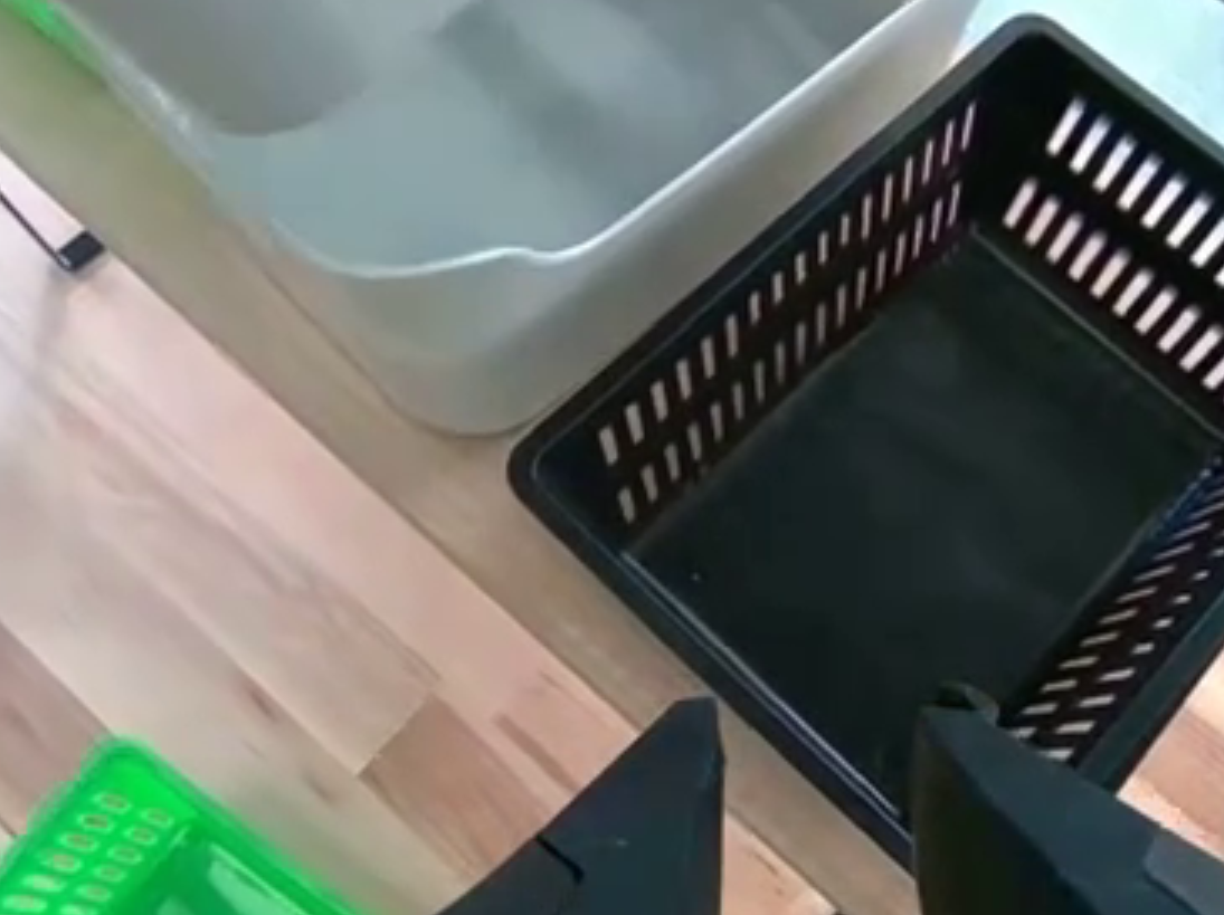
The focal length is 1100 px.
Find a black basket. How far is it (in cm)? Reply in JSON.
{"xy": [990, 504], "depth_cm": 24.7}
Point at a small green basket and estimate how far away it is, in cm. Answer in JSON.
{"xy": [142, 886], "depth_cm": 35.7}
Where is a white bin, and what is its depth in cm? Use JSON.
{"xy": [508, 132], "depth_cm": 28.5}
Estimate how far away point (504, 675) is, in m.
0.388
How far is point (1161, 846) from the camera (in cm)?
7.4
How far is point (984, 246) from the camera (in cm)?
27.1
